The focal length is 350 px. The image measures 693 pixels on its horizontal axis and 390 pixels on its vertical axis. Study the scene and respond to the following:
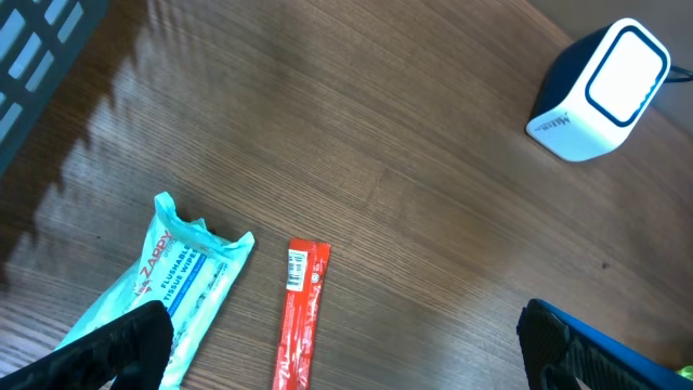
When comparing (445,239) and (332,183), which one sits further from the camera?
(445,239)

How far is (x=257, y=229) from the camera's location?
0.292 meters

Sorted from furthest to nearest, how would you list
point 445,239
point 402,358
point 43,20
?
point 445,239 → point 402,358 → point 43,20

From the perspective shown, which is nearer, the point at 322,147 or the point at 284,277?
the point at 284,277

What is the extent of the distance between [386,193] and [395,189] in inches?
0.45

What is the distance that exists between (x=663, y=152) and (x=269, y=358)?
57.3 centimetres

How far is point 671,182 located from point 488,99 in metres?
0.320

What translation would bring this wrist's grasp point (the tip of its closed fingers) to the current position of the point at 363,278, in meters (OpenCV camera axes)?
(0.015, 0.042, 0.224)

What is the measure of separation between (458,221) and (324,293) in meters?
0.155

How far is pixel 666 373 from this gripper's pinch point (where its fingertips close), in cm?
6.6

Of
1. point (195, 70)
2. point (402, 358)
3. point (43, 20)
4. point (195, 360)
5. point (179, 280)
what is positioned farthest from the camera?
point (402, 358)

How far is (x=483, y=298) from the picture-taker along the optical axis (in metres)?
0.360

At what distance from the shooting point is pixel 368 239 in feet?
1.064

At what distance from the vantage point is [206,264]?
0.247m

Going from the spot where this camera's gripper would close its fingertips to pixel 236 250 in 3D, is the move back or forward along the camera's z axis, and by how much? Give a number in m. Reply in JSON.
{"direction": "forward", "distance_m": 0.169}

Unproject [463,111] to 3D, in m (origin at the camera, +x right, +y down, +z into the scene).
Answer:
(0.125, -0.091, 0.376)

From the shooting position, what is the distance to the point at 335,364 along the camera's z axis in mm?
302

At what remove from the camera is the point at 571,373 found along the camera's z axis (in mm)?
75

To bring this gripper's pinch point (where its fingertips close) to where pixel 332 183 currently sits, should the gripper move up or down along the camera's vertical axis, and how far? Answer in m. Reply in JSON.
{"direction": "up", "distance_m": 0.045}

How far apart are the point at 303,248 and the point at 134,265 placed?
12.4 cm

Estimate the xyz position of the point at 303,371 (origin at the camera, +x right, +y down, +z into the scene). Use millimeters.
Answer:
(-36, 143, 285)

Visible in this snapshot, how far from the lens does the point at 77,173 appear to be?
25.3 centimetres

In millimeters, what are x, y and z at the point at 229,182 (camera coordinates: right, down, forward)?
(-97, -11, 288)

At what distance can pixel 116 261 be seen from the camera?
0.840 feet

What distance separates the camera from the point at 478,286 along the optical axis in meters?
0.360

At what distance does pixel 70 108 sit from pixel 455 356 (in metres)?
0.390

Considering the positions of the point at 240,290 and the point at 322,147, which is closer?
the point at 240,290
